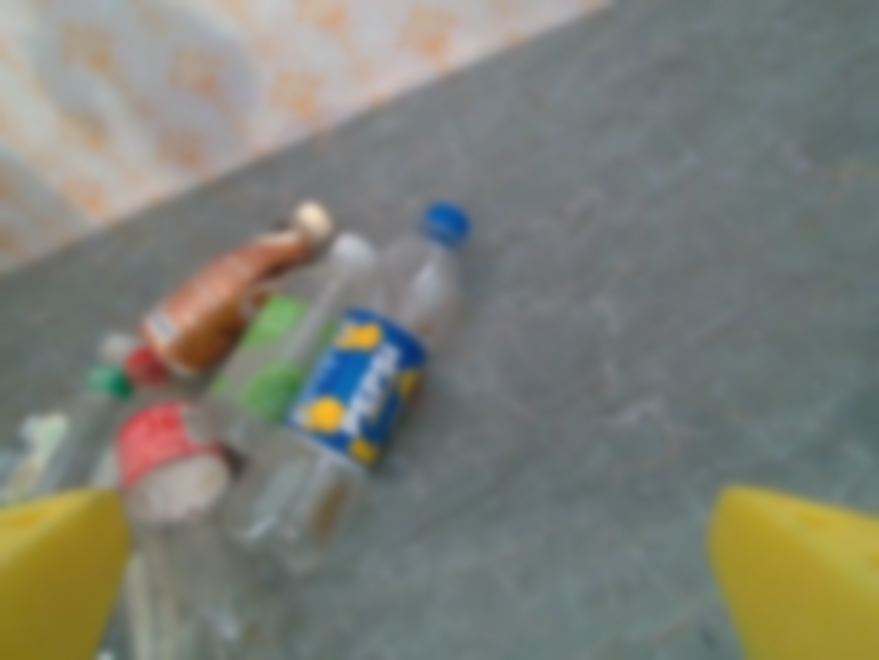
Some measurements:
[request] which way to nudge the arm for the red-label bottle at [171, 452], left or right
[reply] left
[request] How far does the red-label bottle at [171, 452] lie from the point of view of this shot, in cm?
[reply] 34.8
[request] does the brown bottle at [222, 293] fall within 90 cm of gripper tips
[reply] Yes.
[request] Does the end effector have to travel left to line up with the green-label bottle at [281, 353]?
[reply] Yes.
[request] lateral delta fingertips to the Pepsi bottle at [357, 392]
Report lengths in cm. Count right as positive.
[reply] -3.2
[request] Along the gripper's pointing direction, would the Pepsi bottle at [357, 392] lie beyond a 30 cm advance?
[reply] No.
